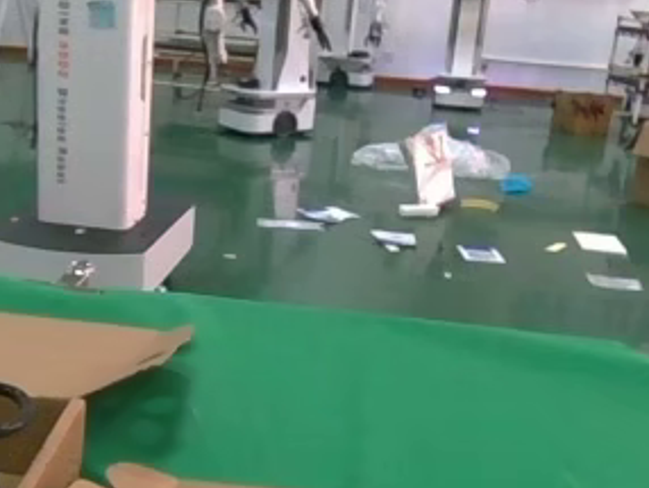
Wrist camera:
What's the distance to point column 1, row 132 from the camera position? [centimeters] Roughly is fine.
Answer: 505 cm
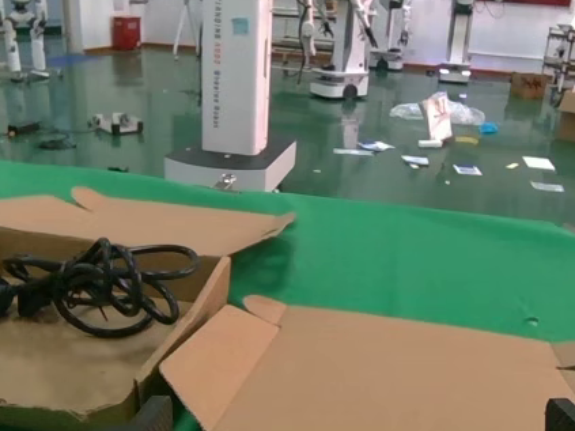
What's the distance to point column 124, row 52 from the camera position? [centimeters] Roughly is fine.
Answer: 736 cm
